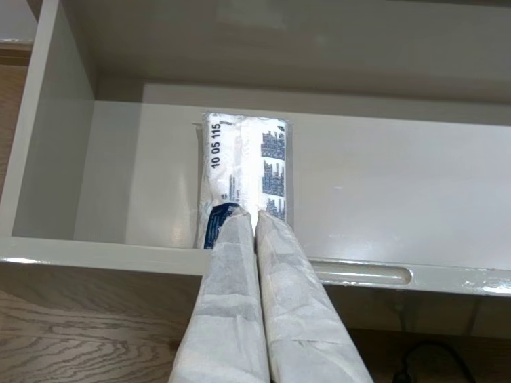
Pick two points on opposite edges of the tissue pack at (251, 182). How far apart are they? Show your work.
Real size ~ 9.7 cm
Endpoints: (202, 180), (285, 184)
Size in the image = sqrt((285 - 202)**2 + (184 - 180)**2) = 83 px
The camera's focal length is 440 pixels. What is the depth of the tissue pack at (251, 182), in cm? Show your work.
Distance from the camera = focal length * real size / size in the image = 440 * 9.7 / 83 = 51.4 cm
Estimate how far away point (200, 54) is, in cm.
53.0
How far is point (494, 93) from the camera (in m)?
0.563
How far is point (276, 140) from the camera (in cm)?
53.0
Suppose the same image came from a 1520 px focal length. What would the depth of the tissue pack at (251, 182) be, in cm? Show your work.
Distance from the camera = focal length * real size / size in the image = 1520 * 9.7 / 83 = 177.6 cm
